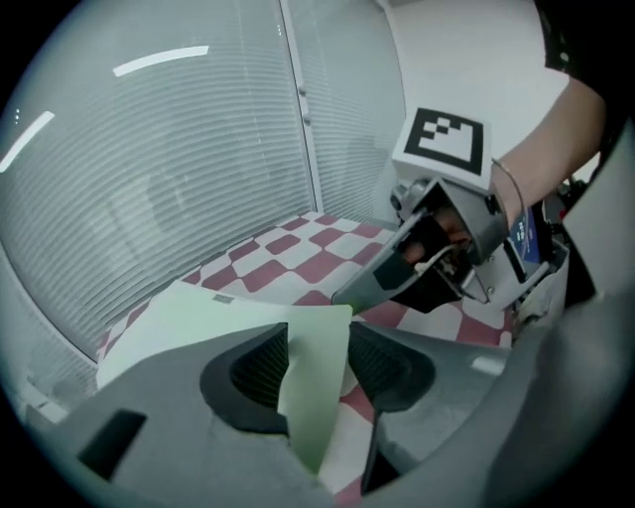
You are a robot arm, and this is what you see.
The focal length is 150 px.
depth from camera for point (262, 160)
(Unit: cm)

41.5 cm.

I want to know how far point (196, 220) is from the camera. (Unit: cm)

34.6 cm.

which one closer to camera, point (320, 119) or point (439, 326)?

Point (439, 326).

Estimate the distance between the camera and point (309, 163). (Unit: cm)

51.7 cm.

Give the depth of point (205, 206) relative to the camera. (Unit: cm)

35.2 cm.

Is the separation between point (242, 129) and the camera under 20 cm?

No.

